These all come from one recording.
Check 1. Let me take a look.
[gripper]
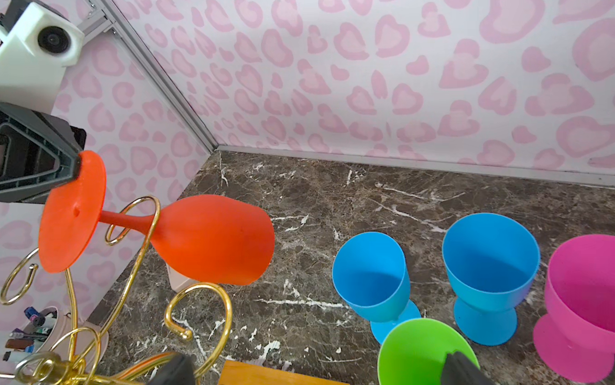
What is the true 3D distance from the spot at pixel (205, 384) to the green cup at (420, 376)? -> 37.6 centimetres
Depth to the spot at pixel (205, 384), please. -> 50.8 centimetres
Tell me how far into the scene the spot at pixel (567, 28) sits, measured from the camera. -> 36.6 centimetres
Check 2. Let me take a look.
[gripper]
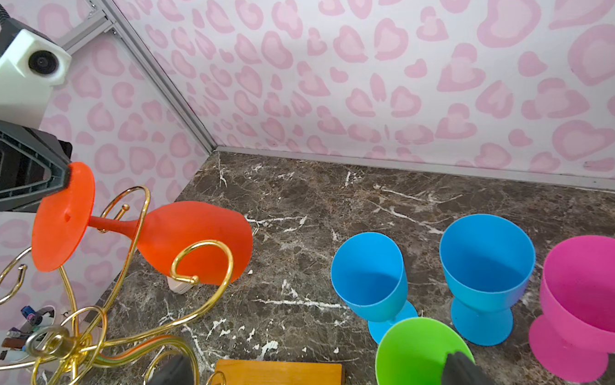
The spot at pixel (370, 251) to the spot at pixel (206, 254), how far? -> 19.0 centimetres
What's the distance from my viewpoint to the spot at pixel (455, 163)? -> 59.8 centimetres
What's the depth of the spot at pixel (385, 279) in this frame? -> 39.5 centimetres
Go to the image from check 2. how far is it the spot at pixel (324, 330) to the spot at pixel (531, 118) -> 44.5 centimetres
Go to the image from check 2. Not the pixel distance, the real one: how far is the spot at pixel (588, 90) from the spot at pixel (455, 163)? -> 22.6 centimetres
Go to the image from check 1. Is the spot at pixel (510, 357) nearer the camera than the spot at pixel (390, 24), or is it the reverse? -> the spot at pixel (510, 357)
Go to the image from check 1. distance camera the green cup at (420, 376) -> 28.8 centimetres
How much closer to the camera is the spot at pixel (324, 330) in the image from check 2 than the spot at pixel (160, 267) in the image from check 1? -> 23.7 centimetres
